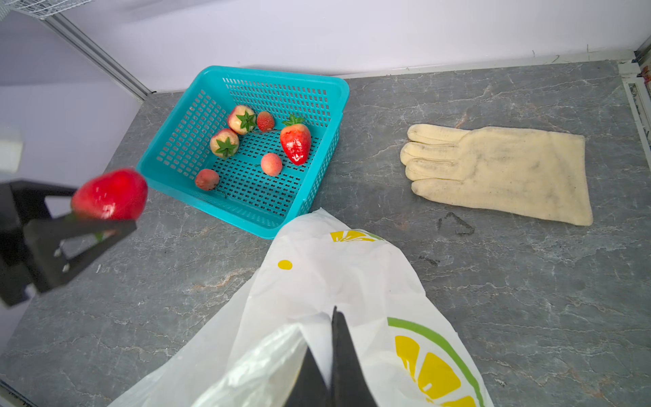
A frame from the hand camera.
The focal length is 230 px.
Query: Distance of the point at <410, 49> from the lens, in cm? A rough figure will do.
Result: 46
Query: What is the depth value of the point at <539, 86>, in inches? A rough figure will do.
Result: 15
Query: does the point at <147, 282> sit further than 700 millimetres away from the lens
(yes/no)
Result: no
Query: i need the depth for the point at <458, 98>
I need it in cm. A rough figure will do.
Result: 42
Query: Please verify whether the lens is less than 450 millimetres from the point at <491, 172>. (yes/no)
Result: yes
